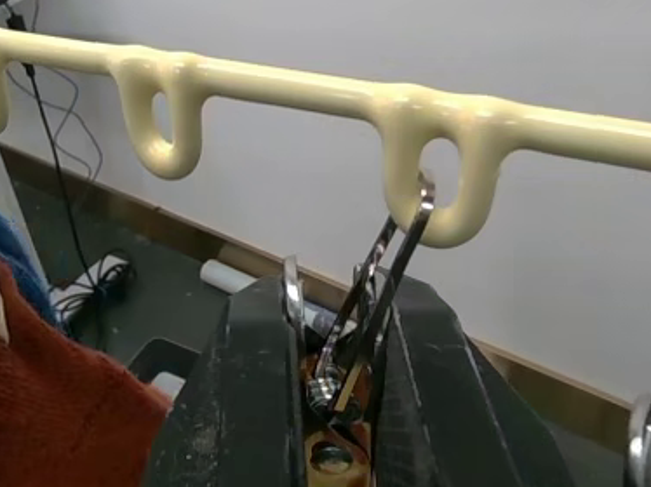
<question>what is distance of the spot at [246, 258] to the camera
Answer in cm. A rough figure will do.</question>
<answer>128</answer>
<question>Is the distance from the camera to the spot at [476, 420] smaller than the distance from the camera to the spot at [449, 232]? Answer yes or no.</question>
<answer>yes</answer>
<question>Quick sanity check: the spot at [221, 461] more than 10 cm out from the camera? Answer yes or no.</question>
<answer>no</answer>
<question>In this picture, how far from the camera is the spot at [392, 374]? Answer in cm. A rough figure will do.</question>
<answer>8</answer>
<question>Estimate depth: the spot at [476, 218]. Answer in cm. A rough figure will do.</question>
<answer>9</answer>
